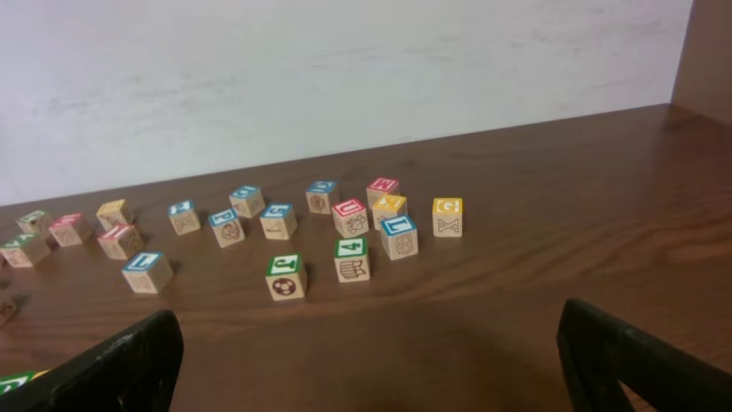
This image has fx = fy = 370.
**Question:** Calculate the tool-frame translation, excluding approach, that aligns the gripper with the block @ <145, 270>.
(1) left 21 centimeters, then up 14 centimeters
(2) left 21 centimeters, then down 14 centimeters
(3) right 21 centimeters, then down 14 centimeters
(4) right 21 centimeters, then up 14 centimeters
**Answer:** (2)

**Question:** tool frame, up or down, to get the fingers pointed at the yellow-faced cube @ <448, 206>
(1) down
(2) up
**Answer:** (1)

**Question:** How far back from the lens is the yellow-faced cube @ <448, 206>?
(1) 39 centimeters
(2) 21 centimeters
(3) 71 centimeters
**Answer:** (1)

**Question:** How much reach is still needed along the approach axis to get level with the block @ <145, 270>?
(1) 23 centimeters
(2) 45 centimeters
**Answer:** (1)

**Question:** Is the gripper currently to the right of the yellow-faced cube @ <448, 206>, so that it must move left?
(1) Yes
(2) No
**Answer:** (2)

